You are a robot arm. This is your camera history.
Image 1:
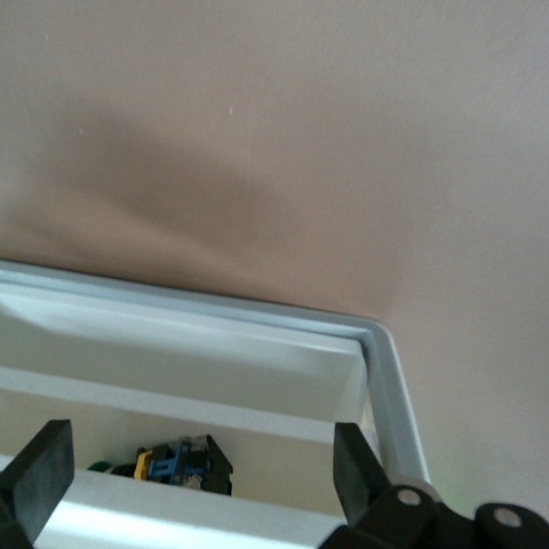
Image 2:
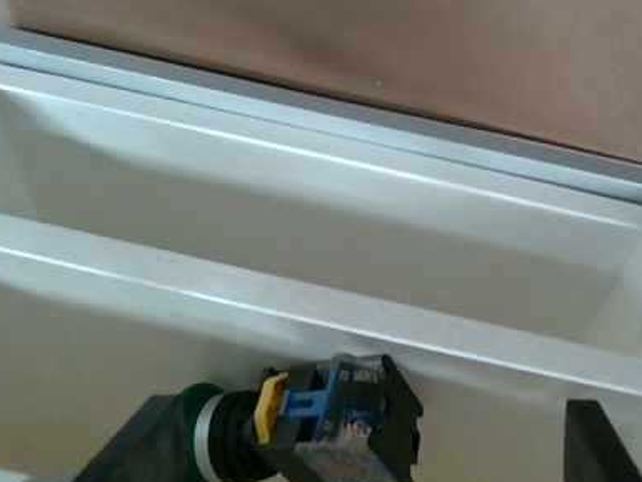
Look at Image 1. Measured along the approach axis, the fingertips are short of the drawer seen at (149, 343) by 12.5 cm.
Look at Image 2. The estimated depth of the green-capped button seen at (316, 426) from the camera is 18.9 cm.
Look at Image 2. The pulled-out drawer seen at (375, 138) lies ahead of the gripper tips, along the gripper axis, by 7.4 cm.
